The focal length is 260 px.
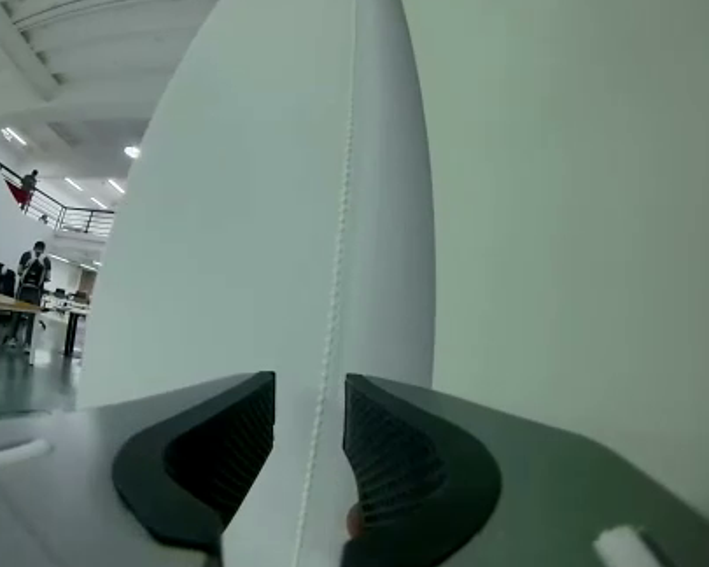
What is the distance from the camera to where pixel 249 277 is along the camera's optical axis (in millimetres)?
128

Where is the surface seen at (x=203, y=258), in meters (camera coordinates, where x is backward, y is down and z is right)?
(-0.124, -0.012, -0.079)

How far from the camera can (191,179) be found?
125 mm

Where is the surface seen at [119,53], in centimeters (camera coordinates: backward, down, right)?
(-84.6, -139.4, -139.0)

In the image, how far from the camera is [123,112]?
1118 millimetres

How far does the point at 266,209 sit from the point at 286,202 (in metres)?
0.011

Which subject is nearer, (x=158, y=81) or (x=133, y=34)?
(x=133, y=34)

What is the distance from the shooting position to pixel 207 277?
0.408 ft

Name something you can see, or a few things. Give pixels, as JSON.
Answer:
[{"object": "chain", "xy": [342, 207]}]

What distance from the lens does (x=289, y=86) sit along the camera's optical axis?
0.140 m

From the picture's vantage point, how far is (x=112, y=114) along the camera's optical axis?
43.46 inches

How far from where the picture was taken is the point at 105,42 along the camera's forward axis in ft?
2.438

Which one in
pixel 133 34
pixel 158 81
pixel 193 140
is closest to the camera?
pixel 193 140

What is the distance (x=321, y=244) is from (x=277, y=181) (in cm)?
4.3

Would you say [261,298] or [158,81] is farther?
[158,81]

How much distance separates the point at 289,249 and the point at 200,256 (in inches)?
1.92

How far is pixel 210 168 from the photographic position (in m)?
0.127

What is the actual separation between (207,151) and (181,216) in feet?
0.140
